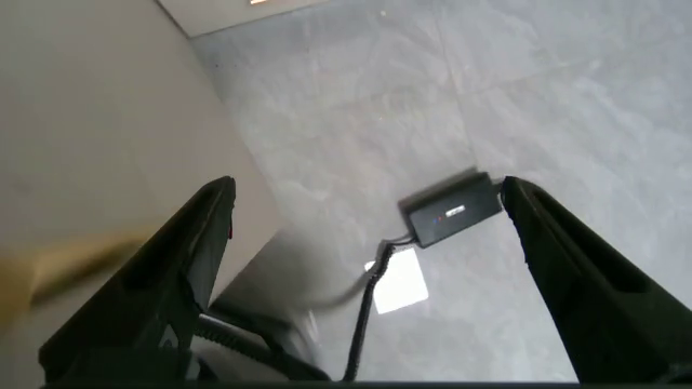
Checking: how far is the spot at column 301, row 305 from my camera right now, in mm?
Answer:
790 millimetres from the camera.
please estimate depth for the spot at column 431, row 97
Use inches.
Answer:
31.3 inches from the camera.
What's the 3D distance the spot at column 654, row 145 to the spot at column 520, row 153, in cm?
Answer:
approx 32.8 centimetres
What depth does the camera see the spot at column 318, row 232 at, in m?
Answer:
Estimated at 0.782 metres.
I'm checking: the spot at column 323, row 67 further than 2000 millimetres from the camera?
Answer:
No.
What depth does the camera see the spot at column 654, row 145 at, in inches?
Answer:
Around 32.4 inches.
